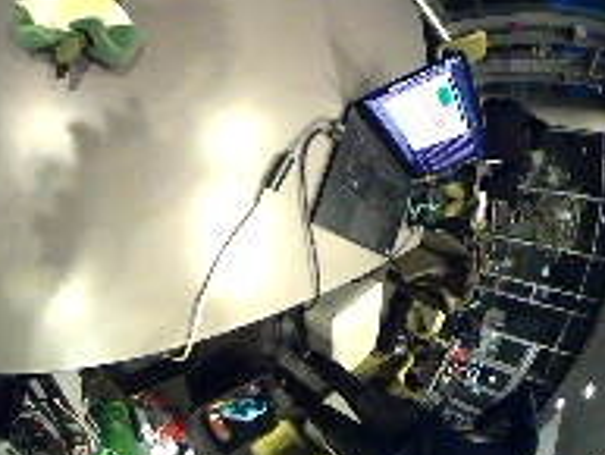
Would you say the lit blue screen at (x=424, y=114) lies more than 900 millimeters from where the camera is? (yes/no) no
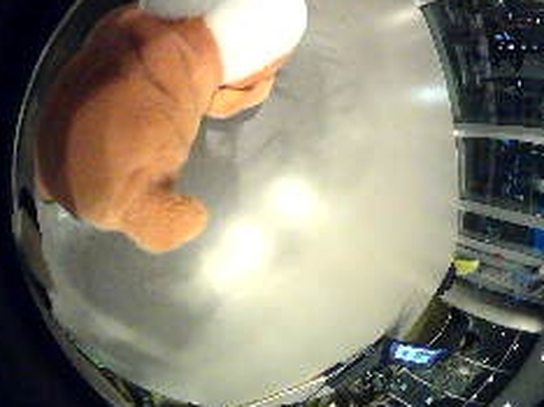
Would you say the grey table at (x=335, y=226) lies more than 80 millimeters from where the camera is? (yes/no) yes
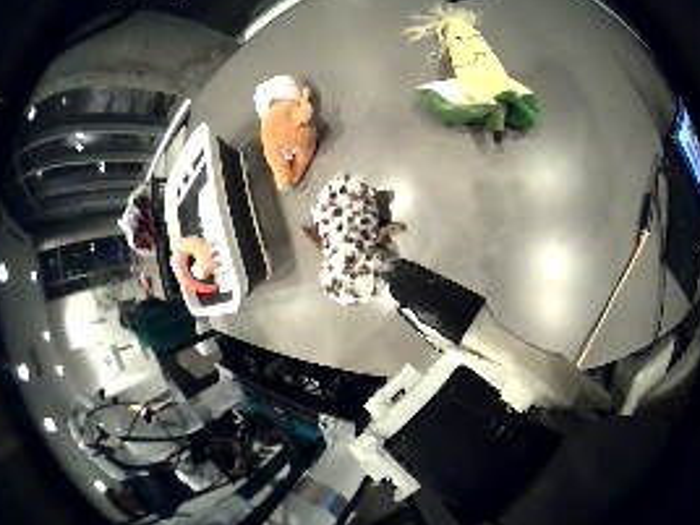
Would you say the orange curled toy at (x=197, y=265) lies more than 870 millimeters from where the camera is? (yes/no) no
